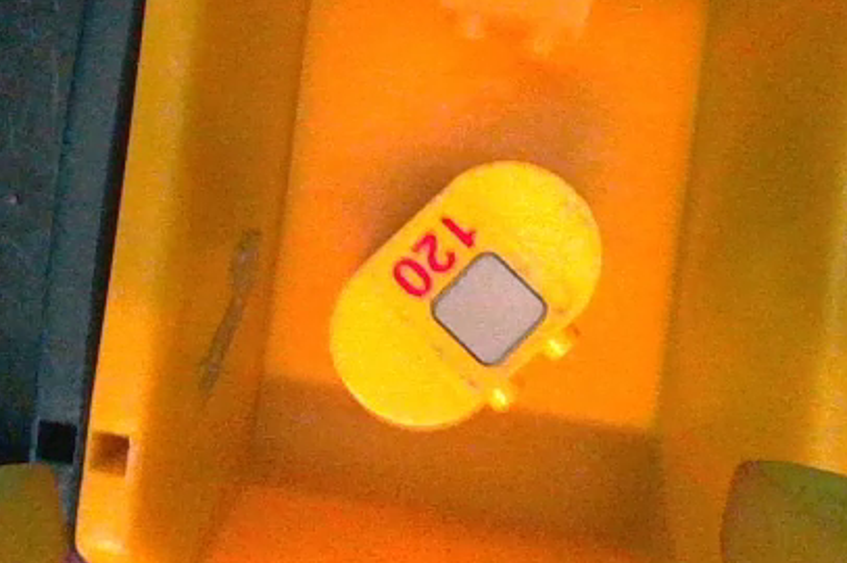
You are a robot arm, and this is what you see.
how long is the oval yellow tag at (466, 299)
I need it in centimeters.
6.2 centimeters.
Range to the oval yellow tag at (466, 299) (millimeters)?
170 millimeters.
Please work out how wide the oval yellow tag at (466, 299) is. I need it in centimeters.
3.8 centimeters.
